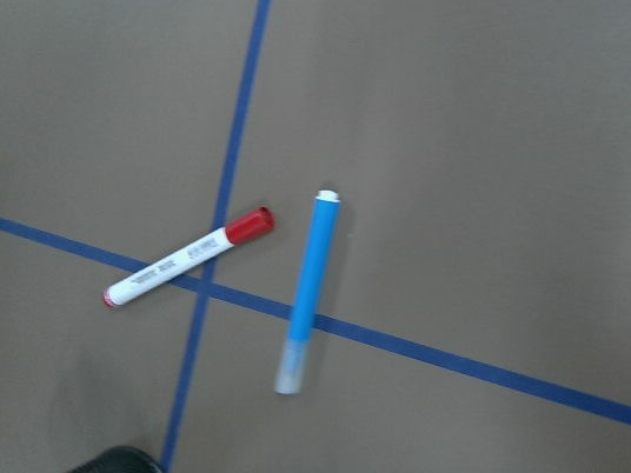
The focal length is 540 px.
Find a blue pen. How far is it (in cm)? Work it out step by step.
Pixel: (291, 367)
Opposite edges: (286, 393), (330, 191)
Span in pixels = sqrt((330 - 286)^2 + (393 - 191)^2) = 207 px
Actual span ≈ 14.2 cm
Depth = focal length * actual span / span in pixels = 540 * 14.2 / 207 = 37.0 cm
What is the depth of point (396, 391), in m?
0.350
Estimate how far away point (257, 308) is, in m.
0.382
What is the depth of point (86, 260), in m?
0.429
